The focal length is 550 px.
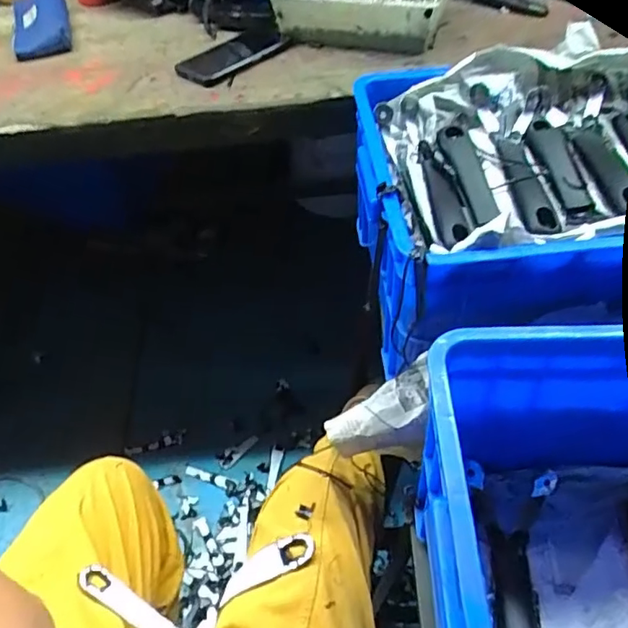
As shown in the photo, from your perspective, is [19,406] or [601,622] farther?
[19,406]

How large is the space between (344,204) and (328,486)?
113.9cm

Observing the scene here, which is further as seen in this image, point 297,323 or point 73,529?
point 297,323

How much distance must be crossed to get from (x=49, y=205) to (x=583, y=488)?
2.815 ft

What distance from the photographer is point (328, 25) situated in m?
0.801

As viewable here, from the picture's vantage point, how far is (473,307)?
19.90 inches

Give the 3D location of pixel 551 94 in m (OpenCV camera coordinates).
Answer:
(0.289, -0.267, 0.667)

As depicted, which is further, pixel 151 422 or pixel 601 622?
pixel 151 422

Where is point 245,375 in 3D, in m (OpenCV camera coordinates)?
(-0.172, 0.154, 1.367)

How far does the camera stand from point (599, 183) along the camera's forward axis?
57.9 cm

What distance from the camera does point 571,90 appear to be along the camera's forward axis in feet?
2.185

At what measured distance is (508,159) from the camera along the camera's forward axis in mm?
608

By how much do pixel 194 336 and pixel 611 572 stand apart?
3.262 feet

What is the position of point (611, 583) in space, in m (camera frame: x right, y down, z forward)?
(0.255, 0.231, 0.470)

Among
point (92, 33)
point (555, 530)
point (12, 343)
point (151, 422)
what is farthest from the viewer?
point (151, 422)

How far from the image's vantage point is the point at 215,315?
1273 mm

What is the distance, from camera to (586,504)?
51.6 cm

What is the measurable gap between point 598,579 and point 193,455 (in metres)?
0.841

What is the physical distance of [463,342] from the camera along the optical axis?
1.362 feet

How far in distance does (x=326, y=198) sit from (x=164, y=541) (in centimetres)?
107.1

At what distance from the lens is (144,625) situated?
0.469 metres

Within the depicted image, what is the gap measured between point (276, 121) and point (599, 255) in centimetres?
44.1

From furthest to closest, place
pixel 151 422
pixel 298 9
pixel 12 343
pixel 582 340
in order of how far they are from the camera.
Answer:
pixel 151 422
pixel 12 343
pixel 298 9
pixel 582 340
